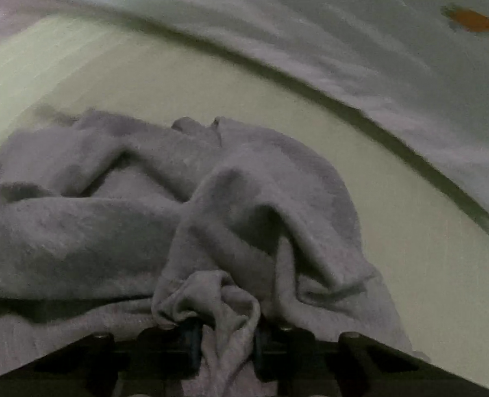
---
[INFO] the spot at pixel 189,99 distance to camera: 297 millimetres.
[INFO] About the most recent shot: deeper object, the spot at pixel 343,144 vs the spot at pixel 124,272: The spot at pixel 343,144.
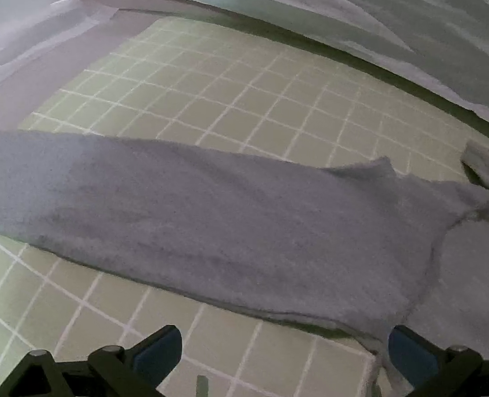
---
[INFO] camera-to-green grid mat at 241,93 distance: 352 millimetres.
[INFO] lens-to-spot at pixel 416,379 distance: 93 millimetres.
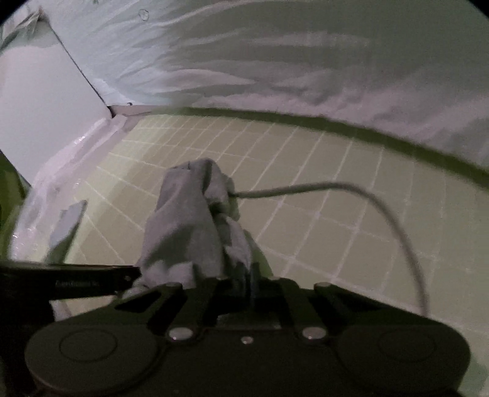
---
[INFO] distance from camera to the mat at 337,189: 184 millimetres.
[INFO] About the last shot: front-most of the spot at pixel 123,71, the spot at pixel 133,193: The spot at pixel 133,193.
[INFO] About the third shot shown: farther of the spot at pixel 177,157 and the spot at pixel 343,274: The spot at pixel 177,157.
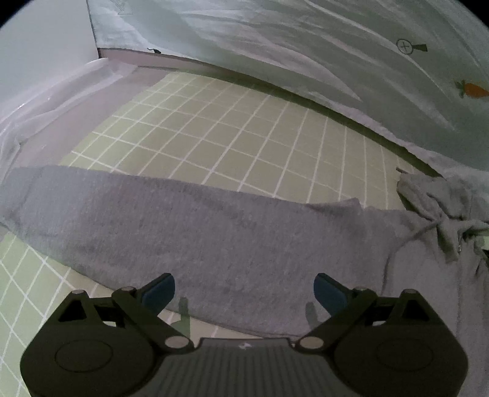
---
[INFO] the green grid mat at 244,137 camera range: 292 millimetres.
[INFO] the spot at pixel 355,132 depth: 348 millimetres.
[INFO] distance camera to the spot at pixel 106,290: 172 millimetres.
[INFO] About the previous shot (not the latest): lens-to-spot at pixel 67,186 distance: 405 millimetres.
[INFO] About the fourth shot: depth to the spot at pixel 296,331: 177 millimetres.
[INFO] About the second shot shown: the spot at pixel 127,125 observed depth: 312 millimetres.
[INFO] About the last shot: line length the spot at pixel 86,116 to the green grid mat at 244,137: 279 millimetres.
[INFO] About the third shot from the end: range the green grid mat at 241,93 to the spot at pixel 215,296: 225 millimetres.
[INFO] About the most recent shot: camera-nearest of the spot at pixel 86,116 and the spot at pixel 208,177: The spot at pixel 208,177.
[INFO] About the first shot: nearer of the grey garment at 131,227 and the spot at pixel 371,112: The grey garment at 131,227.
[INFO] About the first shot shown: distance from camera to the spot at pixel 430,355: 214 millimetres.
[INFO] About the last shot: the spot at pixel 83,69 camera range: 322 millimetres.
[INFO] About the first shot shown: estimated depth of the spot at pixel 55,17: 360 millimetres.
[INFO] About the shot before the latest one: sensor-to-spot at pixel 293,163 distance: 215 millimetres.
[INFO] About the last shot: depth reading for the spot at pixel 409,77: 229 millimetres.
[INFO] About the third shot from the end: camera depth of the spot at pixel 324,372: 186 millimetres.
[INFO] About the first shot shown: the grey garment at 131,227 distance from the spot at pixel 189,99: 201 millimetres.
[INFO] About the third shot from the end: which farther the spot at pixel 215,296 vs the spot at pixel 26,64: The spot at pixel 26,64.
